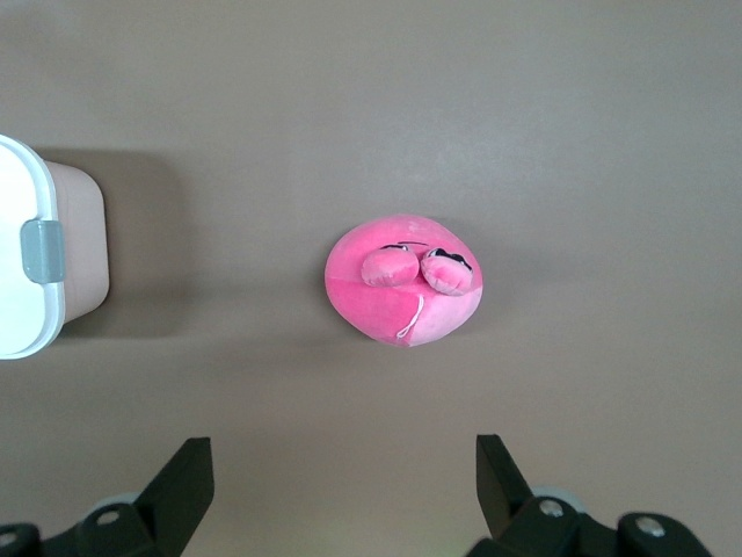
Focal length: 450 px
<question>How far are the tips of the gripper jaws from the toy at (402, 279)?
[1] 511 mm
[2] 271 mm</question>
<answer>2</answer>
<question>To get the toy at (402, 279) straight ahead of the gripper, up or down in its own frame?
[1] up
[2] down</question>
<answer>1</answer>
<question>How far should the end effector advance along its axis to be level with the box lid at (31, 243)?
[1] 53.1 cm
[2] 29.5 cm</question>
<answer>2</answer>
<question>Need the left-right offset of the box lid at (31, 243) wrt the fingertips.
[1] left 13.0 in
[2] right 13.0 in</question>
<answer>1</answer>
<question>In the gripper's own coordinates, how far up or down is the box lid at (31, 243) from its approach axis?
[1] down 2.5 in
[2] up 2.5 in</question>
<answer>2</answer>
